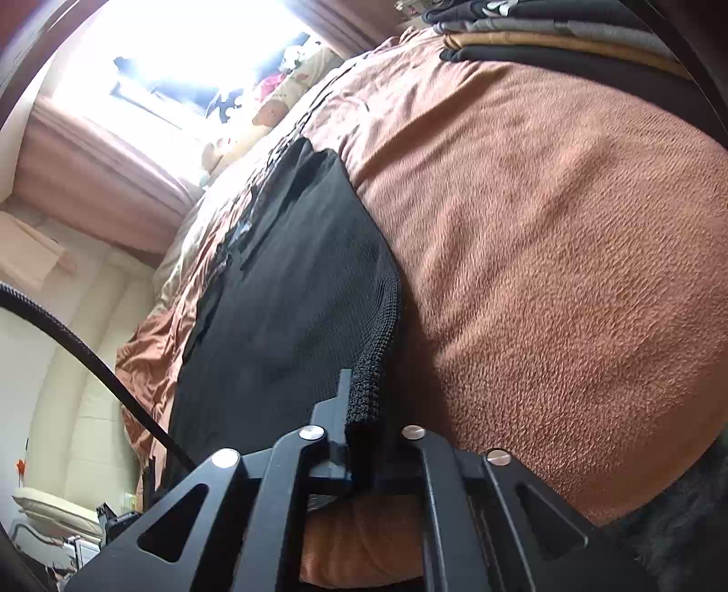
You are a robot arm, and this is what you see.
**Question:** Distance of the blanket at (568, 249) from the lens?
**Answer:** Estimated at 8.5 centimetres.

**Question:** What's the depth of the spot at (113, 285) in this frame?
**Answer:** Approximately 139.4 centimetres.

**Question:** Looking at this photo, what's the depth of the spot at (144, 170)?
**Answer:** Close to 120.1 centimetres.

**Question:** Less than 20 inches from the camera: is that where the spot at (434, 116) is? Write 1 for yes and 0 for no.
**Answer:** 1

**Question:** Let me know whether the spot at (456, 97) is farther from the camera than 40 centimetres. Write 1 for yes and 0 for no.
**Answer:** 0

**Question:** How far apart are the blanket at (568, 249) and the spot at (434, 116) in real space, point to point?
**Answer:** Estimated: 15.9 centimetres.

